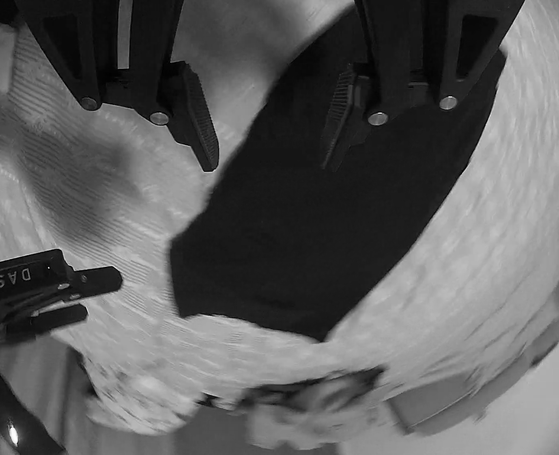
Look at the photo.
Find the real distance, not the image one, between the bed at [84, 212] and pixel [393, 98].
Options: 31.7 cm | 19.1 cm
31.7 cm
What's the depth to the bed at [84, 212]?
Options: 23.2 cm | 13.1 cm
23.2 cm
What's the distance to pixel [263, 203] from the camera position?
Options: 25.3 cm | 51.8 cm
25.3 cm
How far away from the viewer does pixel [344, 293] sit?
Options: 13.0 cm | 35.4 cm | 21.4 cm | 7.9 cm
35.4 cm
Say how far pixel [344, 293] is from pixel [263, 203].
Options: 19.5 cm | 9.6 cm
19.5 cm
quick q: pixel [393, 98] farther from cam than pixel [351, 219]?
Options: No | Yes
No
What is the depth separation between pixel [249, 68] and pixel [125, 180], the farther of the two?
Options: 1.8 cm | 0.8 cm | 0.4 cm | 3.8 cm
3.8 cm
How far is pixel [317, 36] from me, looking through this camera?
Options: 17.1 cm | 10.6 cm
17.1 cm
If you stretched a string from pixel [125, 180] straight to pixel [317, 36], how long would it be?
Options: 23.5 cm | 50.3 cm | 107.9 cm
23.5 cm
